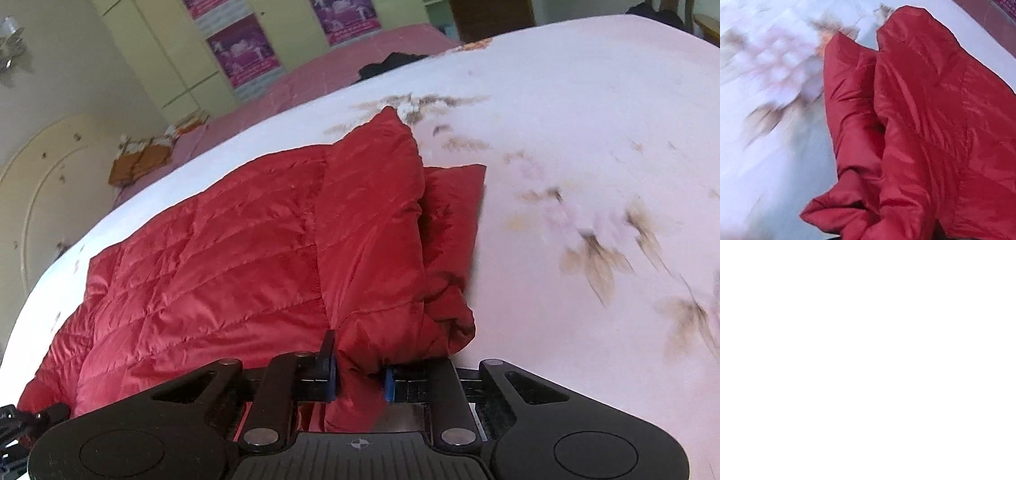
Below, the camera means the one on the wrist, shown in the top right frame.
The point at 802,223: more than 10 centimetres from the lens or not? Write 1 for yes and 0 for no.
1

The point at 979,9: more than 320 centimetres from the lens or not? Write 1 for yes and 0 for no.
0

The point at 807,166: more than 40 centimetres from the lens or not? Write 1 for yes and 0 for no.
0

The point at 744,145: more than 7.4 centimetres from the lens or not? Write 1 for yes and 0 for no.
1

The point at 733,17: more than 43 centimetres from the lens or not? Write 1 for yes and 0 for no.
0

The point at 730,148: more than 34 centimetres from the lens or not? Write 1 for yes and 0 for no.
0

